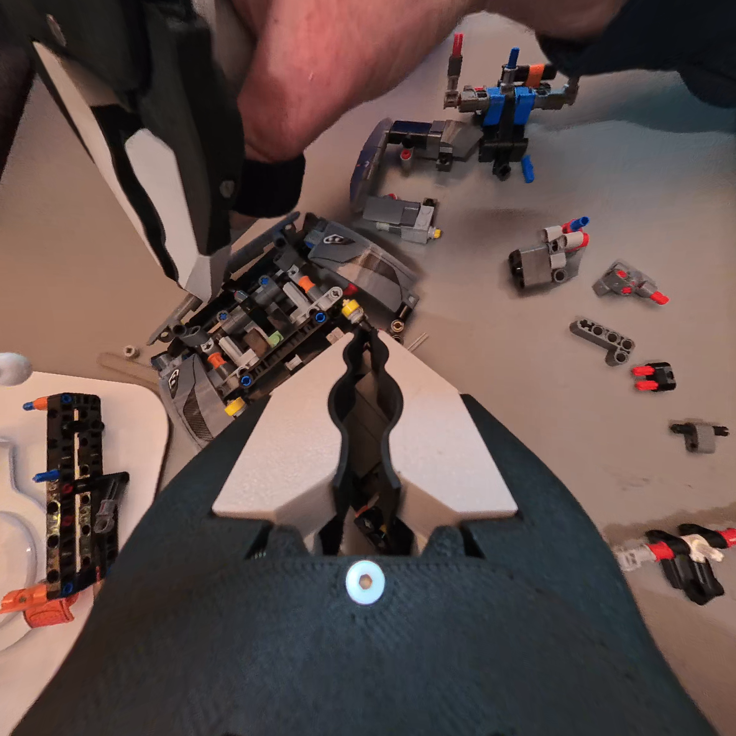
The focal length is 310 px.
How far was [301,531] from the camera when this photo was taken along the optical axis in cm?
6.9

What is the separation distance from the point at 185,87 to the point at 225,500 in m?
0.096

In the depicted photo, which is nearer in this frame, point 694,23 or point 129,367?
point 694,23

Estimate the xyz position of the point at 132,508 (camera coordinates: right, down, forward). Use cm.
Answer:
(-13.6, 8.1, 17.9)

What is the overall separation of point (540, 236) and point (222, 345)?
0.645 ft

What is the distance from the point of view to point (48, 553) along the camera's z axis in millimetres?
154

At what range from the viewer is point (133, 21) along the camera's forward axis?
65 mm

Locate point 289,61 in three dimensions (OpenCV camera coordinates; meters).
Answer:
(-0.023, -0.092, 0.093)

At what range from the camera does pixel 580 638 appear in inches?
1.71

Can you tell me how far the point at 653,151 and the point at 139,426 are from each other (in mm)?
358

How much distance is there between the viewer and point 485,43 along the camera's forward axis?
0.707 feet

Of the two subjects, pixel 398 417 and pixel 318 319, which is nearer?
pixel 398 417

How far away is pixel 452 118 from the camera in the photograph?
208 millimetres

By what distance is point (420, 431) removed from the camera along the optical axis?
8.2 centimetres

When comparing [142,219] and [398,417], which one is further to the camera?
[142,219]

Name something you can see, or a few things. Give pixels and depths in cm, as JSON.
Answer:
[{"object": "white tray", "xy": [135, 402], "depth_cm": 19.0}, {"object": "yellow pin", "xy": [350, 308], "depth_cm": 15.0}, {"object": "black beam assembly", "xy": [64, 502], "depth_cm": 16.0}]

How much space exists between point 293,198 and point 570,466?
0.640ft

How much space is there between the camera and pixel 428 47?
10.5cm
